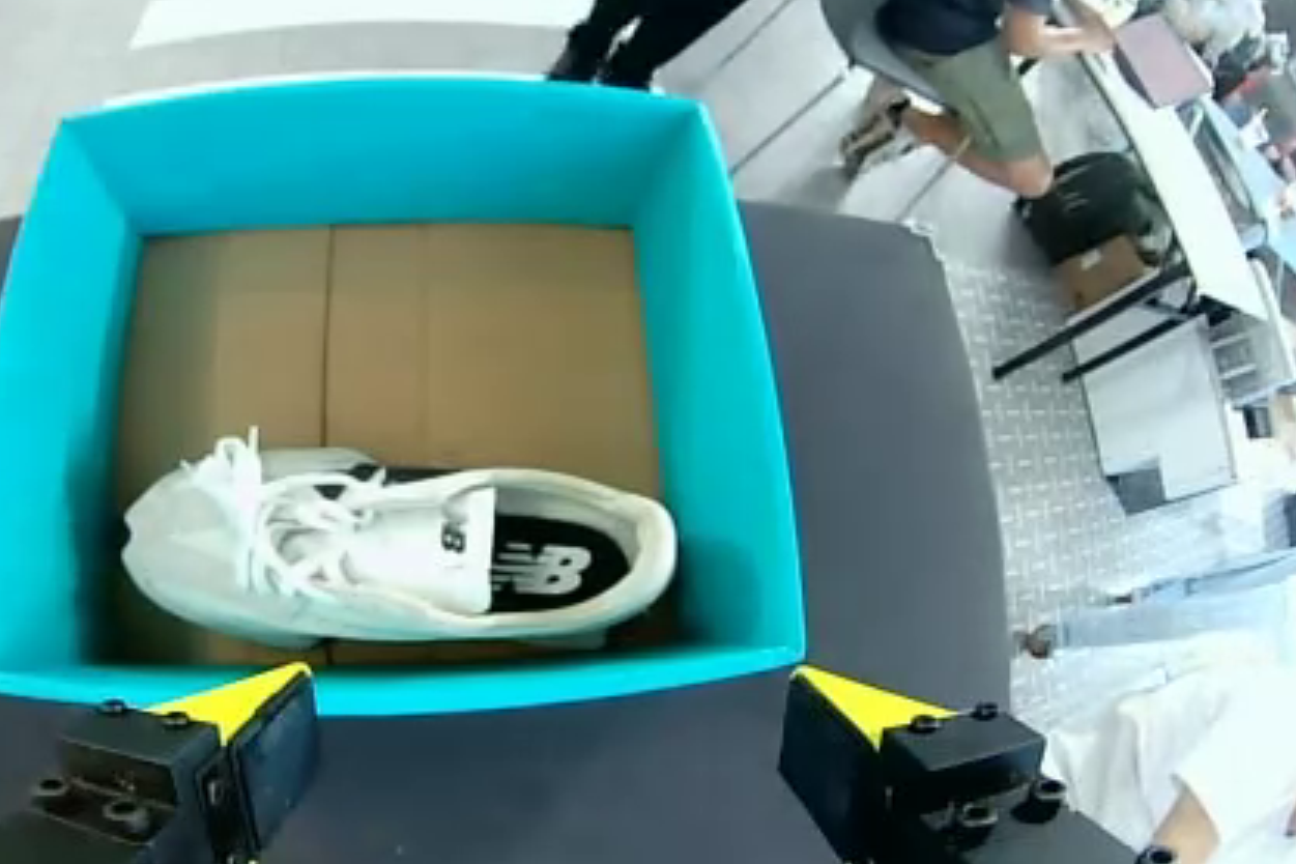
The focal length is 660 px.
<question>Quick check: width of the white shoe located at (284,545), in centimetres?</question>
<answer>7.2 centimetres.</answer>
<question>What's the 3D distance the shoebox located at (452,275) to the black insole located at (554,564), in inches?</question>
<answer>8.0 inches.</answer>
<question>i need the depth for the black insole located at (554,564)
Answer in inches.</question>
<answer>13.4 inches.</answer>
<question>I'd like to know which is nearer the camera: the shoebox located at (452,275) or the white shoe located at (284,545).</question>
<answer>The white shoe.</answer>
